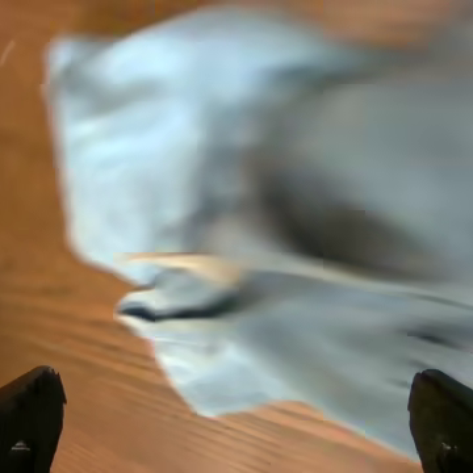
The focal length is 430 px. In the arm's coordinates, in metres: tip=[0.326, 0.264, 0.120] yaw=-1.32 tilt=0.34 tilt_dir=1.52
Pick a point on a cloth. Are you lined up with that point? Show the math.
Cloth: pixel (375, 202)
Where the gripper would land: (320, 227)
Gap right in the picture ≈ 0.024 m
Gap up in the picture ≈ 0.014 m
Picture right, in the arm's axes = (cos(yaw), sin(yaw)) = (cos(-1.32), sin(-1.32)) = (0.248, -0.969)
Picture up, in the arm's axes = (-sin(yaw), cos(yaw)) = (0.969, 0.248)
Move = gap right × picture right + gap up × picture up = 0.024 × (0.248, -0.969) + 0.014 × (0.969, 0.248) = (0.020, -0.020) m
Target = tip + move = (0.326, 0.264) + (0.020, -0.020) = (0.346, 0.244) m
Length of the move = √(0.020² + (-0.020)²) = 0.028 m
Lined up (within 0.02 m)? 0.028 ≥ 0.02, so no
